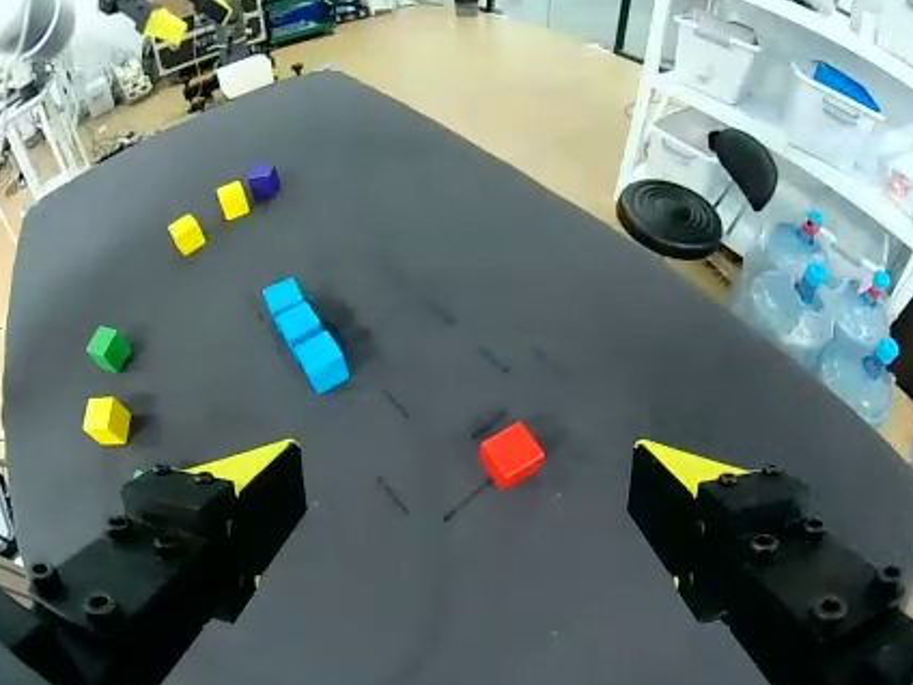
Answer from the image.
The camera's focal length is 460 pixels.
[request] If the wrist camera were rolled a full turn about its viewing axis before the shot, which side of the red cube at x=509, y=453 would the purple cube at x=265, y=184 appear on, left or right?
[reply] left
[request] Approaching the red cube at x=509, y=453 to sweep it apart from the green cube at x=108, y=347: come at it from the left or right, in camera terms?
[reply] left
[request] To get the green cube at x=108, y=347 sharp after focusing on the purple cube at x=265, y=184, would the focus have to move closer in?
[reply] yes
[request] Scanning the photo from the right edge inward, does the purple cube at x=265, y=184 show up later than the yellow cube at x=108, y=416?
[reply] no
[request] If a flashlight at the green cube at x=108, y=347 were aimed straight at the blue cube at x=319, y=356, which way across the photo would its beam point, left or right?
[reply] right
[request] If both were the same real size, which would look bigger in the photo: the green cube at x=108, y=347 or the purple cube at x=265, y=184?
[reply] the green cube
